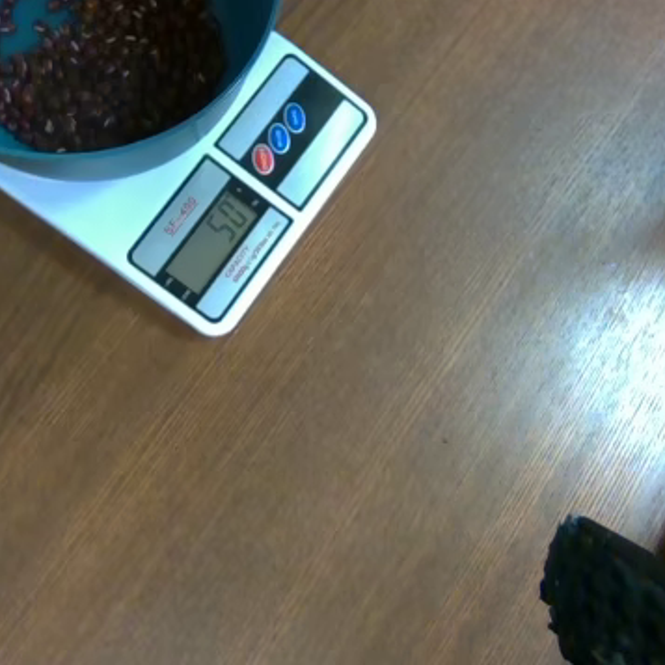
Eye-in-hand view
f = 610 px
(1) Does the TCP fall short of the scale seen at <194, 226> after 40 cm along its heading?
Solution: No.
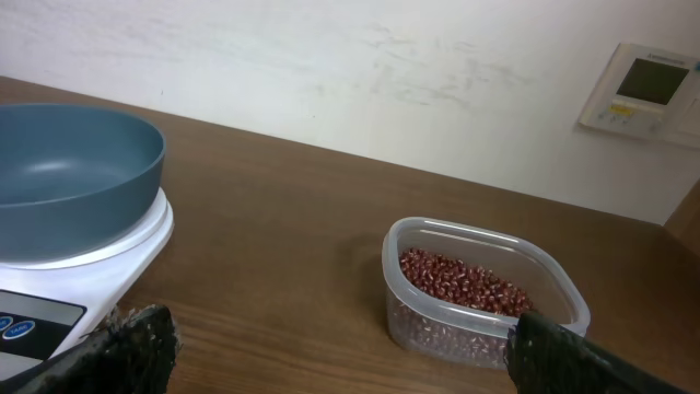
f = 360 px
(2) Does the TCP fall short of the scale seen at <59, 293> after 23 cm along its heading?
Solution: No.
